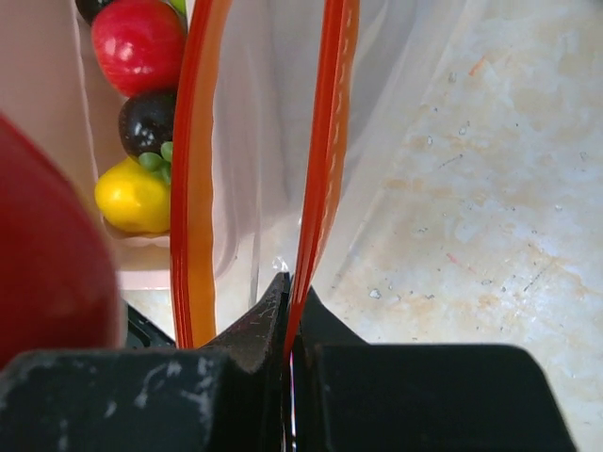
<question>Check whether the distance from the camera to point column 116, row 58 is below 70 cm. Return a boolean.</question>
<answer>True</answer>
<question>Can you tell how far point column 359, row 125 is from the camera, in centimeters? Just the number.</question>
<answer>29.7</answer>
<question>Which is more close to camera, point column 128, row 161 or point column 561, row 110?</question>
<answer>point column 561, row 110</answer>
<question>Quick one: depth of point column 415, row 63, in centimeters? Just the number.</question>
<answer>27.7</answer>
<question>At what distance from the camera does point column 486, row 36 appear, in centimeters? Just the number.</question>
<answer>25.9</answer>
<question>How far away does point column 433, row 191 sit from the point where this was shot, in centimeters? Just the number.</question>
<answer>28.4</answer>
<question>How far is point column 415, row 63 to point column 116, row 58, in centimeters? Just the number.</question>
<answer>23.2</answer>
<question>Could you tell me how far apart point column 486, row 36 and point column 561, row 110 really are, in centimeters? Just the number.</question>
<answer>7.3</answer>
